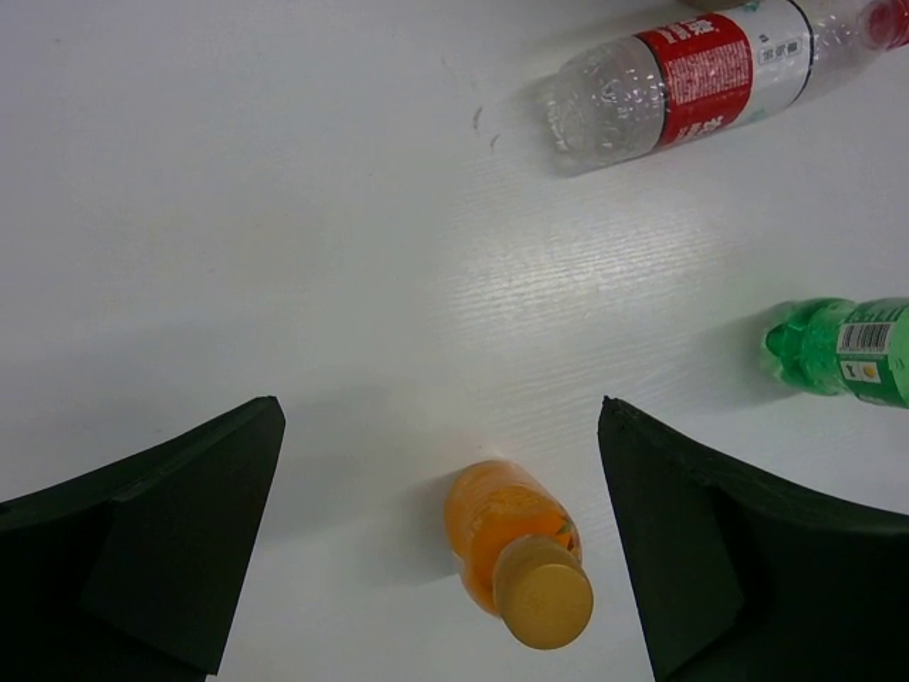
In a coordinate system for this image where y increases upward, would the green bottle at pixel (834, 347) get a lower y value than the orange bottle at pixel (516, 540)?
No.
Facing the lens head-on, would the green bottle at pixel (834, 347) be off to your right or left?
Left.
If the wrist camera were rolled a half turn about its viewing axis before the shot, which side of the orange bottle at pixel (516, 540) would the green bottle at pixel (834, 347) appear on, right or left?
Left.
